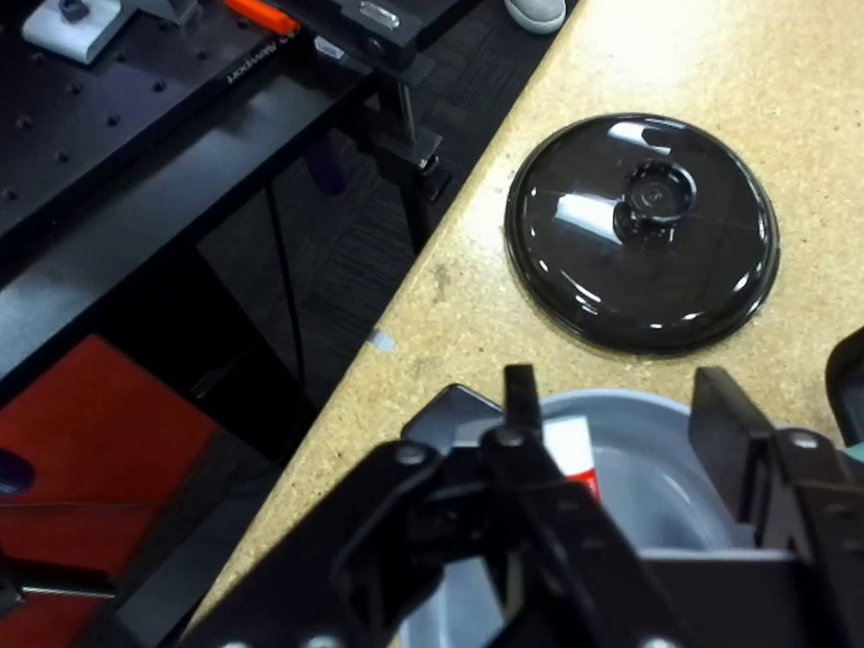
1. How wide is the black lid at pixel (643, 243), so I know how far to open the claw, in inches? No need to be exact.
5 inches
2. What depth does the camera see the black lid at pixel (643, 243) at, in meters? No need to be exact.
0.28 meters
